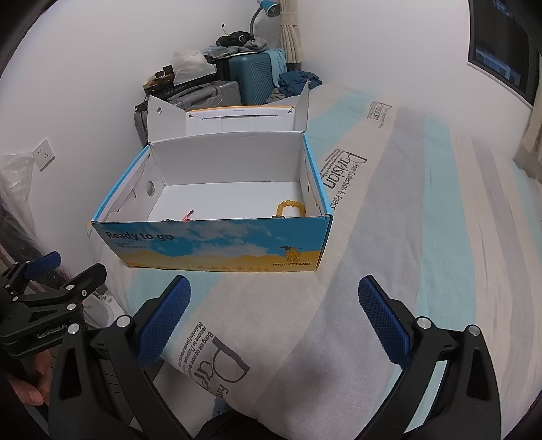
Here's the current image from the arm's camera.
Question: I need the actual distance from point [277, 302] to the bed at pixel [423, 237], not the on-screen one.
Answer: 31.7 cm

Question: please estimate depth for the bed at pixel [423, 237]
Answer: 34.7 cm

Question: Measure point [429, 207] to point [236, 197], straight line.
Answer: 45.7 cm

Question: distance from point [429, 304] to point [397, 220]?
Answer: 19.0 cm

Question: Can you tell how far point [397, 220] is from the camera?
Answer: 38.1 cm

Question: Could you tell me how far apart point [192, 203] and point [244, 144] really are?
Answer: 16.4 cm

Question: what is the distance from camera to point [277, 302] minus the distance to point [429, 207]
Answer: -12.9 cm

